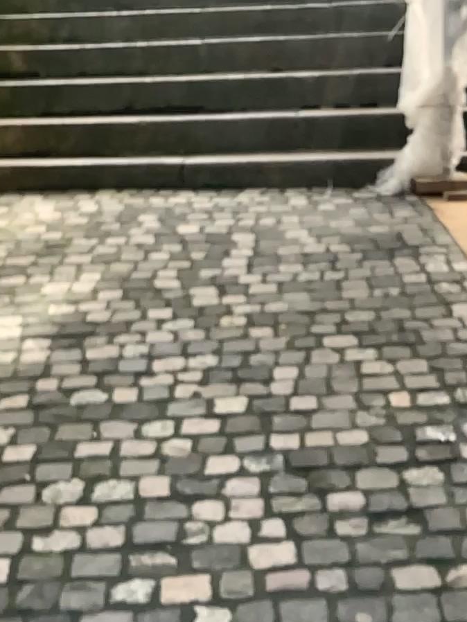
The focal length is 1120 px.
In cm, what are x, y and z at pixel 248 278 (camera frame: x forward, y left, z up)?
(385, -5, 11)

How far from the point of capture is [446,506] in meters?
2.40

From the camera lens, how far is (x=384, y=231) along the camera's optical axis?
4.26m

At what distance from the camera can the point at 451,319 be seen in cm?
340

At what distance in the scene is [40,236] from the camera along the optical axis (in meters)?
4.44

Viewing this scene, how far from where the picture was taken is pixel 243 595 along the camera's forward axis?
2.15 metres

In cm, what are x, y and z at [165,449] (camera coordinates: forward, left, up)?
(273, 16, -34)

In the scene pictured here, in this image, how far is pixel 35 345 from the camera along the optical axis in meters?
3.40

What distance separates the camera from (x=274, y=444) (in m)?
2.72

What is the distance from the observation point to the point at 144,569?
2257 mm

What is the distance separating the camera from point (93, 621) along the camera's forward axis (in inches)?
82.8
